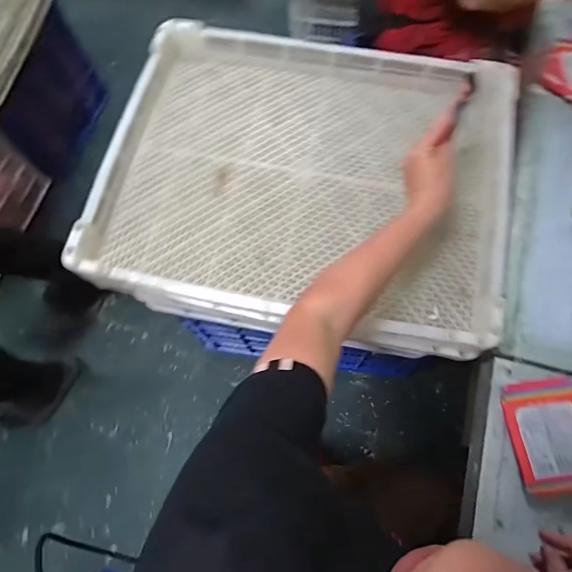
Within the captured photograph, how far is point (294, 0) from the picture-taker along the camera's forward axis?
4.319 feet

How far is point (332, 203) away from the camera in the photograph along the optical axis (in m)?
0.637

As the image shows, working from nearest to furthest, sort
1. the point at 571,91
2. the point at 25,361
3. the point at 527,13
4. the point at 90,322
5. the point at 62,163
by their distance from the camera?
the point at 571,91 < the point at 527,13 < the point at 25,361 < the point at 90,322 < the point at 62,163

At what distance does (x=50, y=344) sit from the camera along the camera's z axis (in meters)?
1.238

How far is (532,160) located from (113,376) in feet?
4.158

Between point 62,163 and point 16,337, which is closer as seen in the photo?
point 16,337

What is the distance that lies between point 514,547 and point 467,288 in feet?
1.182

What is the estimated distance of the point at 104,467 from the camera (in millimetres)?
1126

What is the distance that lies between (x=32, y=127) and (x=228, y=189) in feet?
3.777

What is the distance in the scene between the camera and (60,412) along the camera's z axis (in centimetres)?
117.3

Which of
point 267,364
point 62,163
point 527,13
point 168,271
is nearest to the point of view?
point 267,364

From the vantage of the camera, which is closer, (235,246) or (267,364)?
(267,364)

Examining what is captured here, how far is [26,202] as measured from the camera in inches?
55.25

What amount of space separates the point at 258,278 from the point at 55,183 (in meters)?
1.282

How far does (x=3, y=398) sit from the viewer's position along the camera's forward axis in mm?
1160

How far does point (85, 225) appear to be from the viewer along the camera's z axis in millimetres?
615

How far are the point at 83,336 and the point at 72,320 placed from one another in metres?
0.070

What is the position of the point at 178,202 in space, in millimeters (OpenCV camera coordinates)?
(-182, -140, 658)

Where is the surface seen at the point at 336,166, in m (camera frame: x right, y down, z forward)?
(0.090, -0.205, 0.663)

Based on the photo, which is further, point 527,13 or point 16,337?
point 16,337

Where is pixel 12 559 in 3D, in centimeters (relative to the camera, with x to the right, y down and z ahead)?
(-77.7, 77.9, 104.2)

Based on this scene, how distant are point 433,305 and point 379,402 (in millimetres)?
651

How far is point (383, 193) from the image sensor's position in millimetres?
641
